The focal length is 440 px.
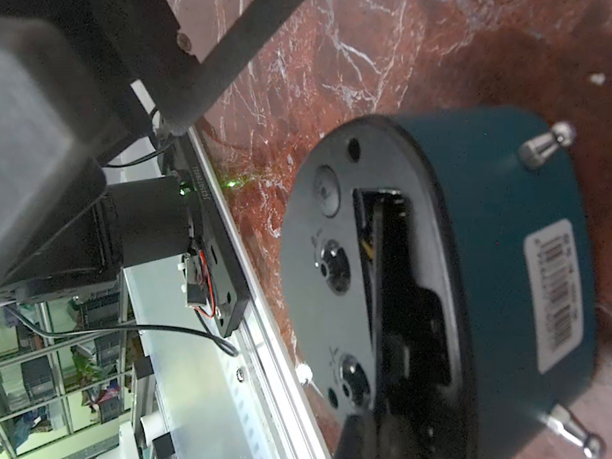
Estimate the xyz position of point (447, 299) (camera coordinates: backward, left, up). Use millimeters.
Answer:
(-82, -27, -12)

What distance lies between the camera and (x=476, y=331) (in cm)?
8.3

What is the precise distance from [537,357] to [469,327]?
2.2 centimetres

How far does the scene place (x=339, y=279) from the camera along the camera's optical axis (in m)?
0.111

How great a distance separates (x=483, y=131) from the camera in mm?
94

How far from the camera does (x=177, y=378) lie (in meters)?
0.634

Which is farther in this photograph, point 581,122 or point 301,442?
point 301,442

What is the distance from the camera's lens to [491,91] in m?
0.124

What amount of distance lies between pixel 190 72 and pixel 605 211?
0.138 meters

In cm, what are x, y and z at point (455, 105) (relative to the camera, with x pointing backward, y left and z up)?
(-13.7, -4.9, 3.8)

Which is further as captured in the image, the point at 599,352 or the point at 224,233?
the point at 224,233

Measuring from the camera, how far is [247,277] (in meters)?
0.337

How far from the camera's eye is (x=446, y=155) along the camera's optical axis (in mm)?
87

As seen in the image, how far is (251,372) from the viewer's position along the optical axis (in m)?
0.358

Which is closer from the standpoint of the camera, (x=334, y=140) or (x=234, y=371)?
(x=334, y=140)

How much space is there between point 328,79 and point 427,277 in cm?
13.5

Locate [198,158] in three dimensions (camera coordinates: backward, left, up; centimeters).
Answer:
(-38.8, 8.7, 5.8)

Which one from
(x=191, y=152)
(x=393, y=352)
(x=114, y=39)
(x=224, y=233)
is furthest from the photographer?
(x=191, y=152)

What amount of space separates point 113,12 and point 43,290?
22.7cm

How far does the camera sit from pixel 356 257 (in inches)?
4.04

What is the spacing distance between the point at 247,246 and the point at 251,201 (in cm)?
3.5

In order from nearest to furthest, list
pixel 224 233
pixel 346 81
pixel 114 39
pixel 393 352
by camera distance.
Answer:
pixel 393 352, pixel 114 39, pixel 346 81, pixel 224 233

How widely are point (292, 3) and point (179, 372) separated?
56.4 centimetres
